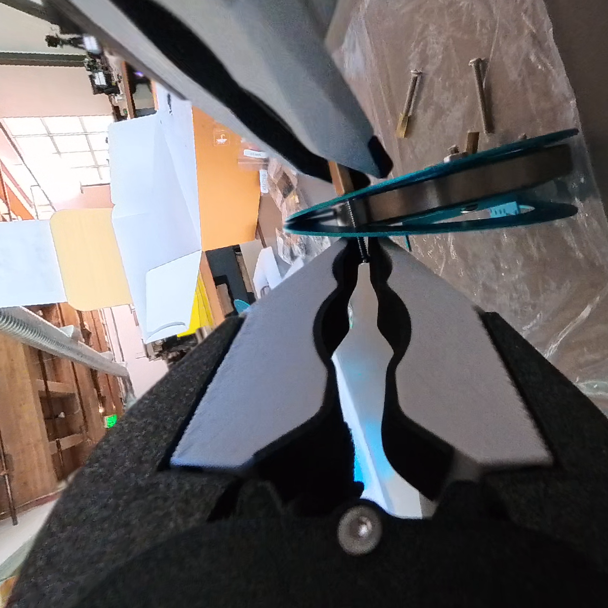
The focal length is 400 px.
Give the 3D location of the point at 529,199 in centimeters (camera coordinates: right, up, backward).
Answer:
(10.4, 4.8, -16.6)

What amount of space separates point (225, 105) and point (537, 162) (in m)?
0.097

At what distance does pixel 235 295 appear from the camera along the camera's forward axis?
145.1 centimetres

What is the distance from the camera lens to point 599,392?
0.557 ft

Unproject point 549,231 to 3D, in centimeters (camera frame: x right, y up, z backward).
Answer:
(11.7, 3.5, -17.1)

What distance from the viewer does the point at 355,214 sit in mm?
124

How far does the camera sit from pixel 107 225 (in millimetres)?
1403

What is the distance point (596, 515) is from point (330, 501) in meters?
0.382

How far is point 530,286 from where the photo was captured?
0.623ft

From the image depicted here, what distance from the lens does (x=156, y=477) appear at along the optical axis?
0.068 m

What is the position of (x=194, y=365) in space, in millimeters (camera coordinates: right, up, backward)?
(-21, -12, -87)

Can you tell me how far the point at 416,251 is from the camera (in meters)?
0.272

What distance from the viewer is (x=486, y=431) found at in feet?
0.217

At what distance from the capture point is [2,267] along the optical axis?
4.068ft

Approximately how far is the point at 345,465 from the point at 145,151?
727 mm

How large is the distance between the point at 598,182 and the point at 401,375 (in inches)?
5.42

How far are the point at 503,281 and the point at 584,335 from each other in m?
0.050
